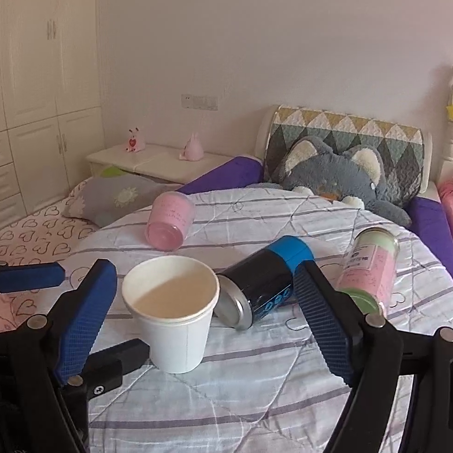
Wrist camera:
Would the pink jar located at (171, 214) need a longer hook than the white paper cup to pull it in to the camera?
=> yes
Rebuilding this photo as paper cutout layers, should the pink jar be placed behind the white paper cup?
=> yes
